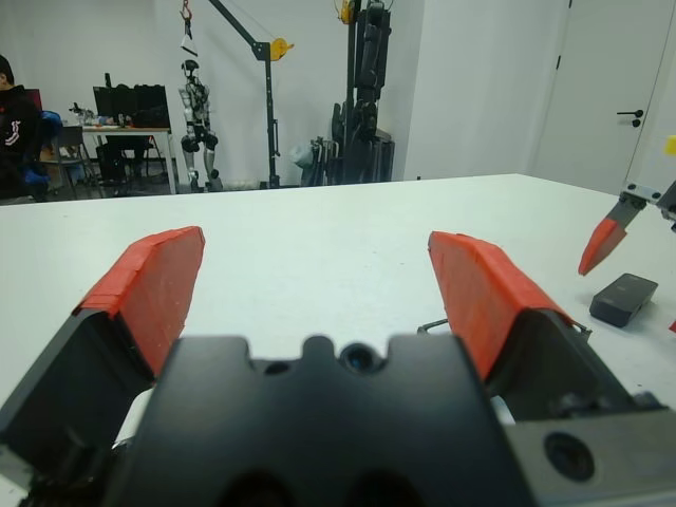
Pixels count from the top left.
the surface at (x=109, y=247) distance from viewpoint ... 382 millimetres.
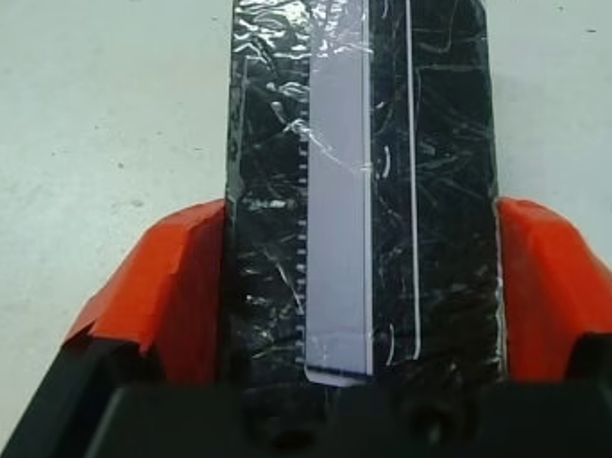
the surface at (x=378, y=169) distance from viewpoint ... 118 millimetres.
